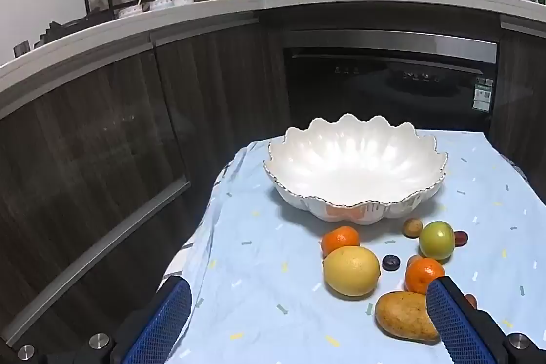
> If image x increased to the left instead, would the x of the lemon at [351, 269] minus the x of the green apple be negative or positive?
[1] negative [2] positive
2
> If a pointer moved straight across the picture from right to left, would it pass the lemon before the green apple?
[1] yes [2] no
2
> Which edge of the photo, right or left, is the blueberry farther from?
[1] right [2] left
2
